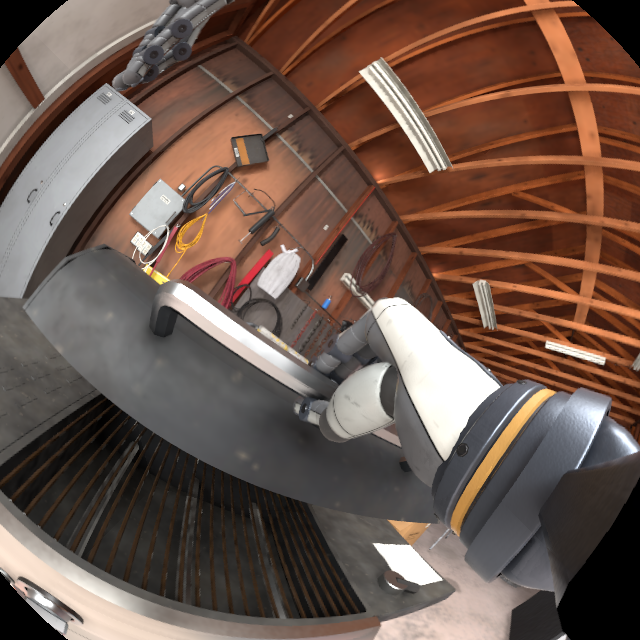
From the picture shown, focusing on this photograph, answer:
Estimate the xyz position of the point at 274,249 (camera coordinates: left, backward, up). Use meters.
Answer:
(0.434, -2.250, 0.672)

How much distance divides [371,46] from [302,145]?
4.528 feet

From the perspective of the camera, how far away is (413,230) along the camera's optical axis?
3.212 meters

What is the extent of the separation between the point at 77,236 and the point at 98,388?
212.5cm

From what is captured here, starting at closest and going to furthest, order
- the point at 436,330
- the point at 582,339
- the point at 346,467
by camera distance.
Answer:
the point at 436,330, the point at 346,467, the point at 582,339

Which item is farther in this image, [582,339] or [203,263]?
[582,339]

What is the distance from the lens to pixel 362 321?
0.484ft

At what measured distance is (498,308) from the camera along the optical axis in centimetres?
319.1

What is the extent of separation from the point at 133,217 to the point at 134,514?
1.963 m

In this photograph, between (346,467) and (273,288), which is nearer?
(346,467)

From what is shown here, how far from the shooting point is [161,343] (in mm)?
160

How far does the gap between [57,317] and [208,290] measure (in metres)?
2.047

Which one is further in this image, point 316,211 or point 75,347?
point 316,211

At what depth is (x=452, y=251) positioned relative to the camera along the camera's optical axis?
2905 mm

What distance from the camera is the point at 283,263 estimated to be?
6.806 feet

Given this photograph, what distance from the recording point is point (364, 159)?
252.9cm

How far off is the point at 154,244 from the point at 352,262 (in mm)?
2096

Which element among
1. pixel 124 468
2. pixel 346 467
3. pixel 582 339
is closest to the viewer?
pixel 346 467

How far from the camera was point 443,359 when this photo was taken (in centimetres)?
8.0

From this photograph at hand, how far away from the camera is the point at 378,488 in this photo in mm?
211

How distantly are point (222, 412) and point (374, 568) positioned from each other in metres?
0.490

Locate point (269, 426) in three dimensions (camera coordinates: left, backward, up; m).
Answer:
(0.041, -0.183, -0.086)

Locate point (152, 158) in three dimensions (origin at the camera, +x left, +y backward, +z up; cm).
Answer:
(136.0, -135.8, 131.1)
